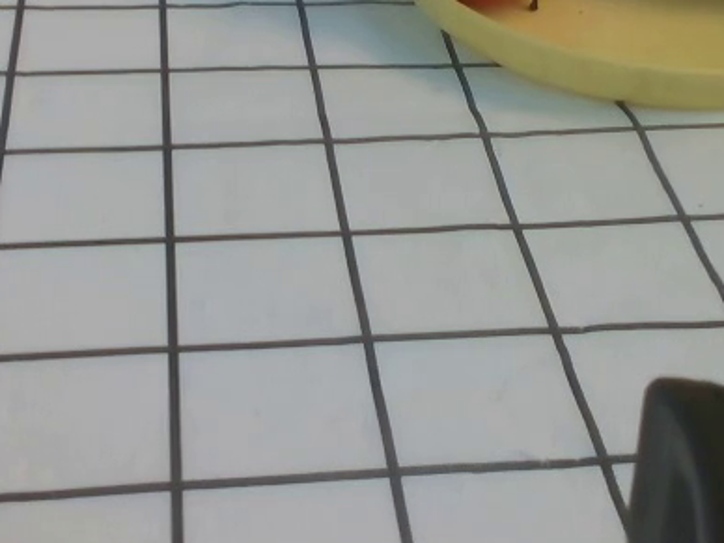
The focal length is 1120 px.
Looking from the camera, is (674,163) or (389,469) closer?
(389,469)

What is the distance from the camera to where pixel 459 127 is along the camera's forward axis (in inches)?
13.56

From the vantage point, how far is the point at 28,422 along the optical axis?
254 millimetres

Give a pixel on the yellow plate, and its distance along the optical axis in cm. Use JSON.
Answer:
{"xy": [644, 41], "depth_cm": 38.0}

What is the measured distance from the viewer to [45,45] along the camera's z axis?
0.360 m

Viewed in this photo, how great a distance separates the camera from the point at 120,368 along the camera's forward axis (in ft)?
0.878

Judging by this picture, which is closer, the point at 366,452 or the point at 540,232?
the point at 366,452

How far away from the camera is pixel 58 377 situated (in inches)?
10.38

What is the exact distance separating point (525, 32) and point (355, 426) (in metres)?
0.177

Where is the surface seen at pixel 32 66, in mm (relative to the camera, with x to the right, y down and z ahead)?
(-104, -65, 351)

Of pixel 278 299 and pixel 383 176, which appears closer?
pixel 278 299

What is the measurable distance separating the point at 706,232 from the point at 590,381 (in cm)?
6.9

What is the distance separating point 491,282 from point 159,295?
0.284 ft

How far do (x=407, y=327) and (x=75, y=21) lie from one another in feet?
0.554

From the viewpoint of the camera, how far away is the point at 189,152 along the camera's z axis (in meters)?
0.326

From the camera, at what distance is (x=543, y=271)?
302 mm

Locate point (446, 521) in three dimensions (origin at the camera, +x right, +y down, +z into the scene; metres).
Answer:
(0.018, 0.053, 0.245)

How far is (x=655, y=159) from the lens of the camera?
1.113 ft
